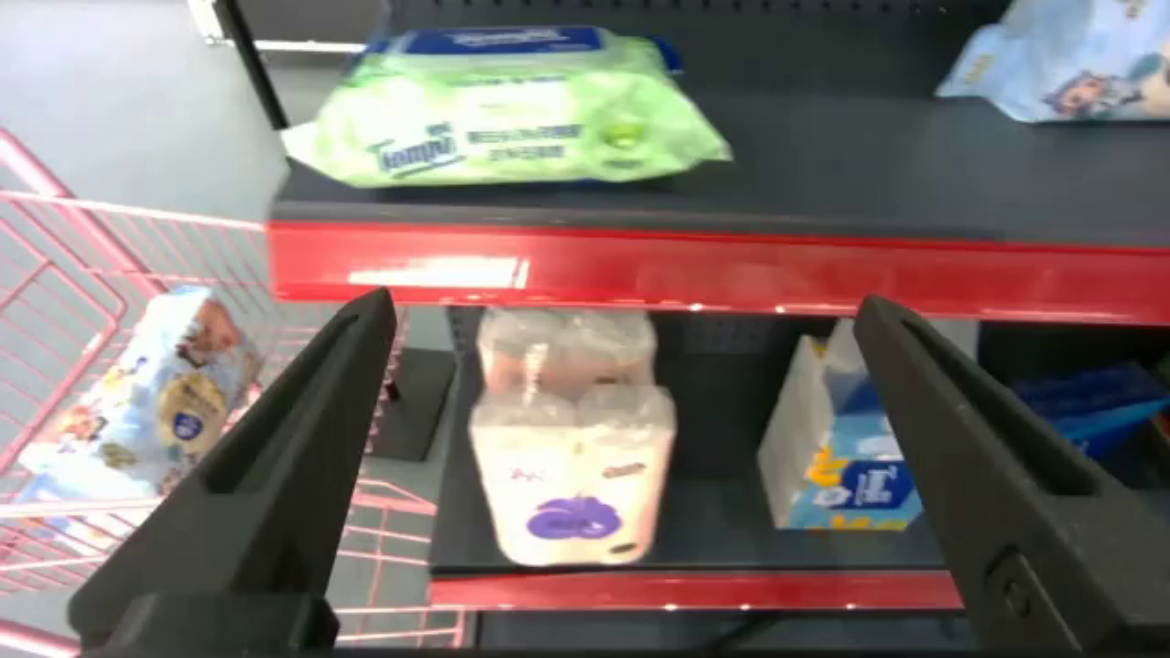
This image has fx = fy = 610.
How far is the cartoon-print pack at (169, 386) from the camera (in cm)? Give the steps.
Actual size: about 21.1 cm
Edge pixels: (75, 498), (231, 314)
Size in pixels = sqrt((231 - 75)^2 + (498 - 314)^2) = 241 px
Depth = focal length * actual size / size in pixels = 610 * 21.1 / 241 = 53.4 cm
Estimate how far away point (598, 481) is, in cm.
48.4
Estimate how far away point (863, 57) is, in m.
0.422
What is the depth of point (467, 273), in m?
0.283
